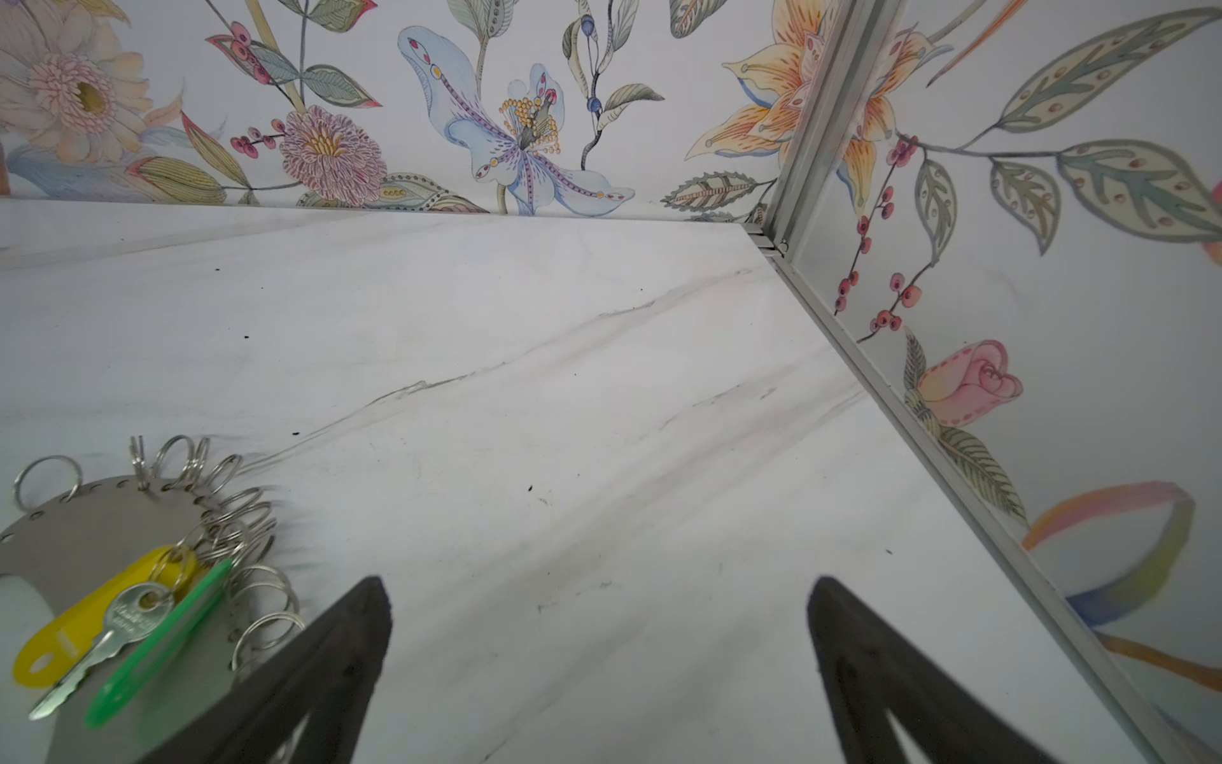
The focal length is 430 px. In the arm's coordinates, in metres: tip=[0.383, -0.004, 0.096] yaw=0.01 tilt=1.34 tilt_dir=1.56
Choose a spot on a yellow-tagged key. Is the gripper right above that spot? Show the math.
Yellow-tagged key: at (99, 608)
Going straight down, the gripper lands at: (569, 714)
Error right in the image ≈ -0.172 m
Error up in the image ≈ 0.026 m
Image right, in the arm's axes = (cos(yaw), sin(yaw)) = (cos(0.01), sin(0.01)) = (1.000, 0.010)
Image up, in the arm's axes = (-sin(yaw), cos(yaw)) = (-0.010, 1.000)
Move = error right × image right + error up × image up = -0.172 × (1.000, 0.010) + 0.026 × (-0.010, 1.000) = (-0.172, 0.024) m
Goal = tip + move = (0.383, -0.004) + (-0.172, 0.024) = (0.211, 0.020) m
Distance to move = √((-0.172)² + 0.024²) = 0.174 m
Lined up (within 0.02 m)? 0.174 ≥ 0.02, so no
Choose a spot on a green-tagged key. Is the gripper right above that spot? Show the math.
Green-tagged key: at (166, 642)
Going straight down, the gripper lands at: (569, 714)
Error right in the image ≈ -0.138 m
Error up in the image ≈ 0.014 m
Image right, in the arm's axes = (cos(yaw), sin(yaw)) = (cos(0.01), sin(0.01)) = (1.000, 0.010)
Image up, in the arm's axes = (-sin(yaw), cos(yaw)) = (-0.010, 1.000)
Move = error right × image right + error up × image up = -0.138 × (1.000, 0.010) + 0.014 × (-0.010, 1.000) = (-0.138, 0.013) m
Goal = tip + move = (0.383, -0.004) + (-0.138, 0.013) = (0.245, 0.009) m
Distance to move = √((-0.138)² + 0.013²) = 0.139 m
Lined up (within 0.02 m)? 0.139 ≥ 0.02, so no
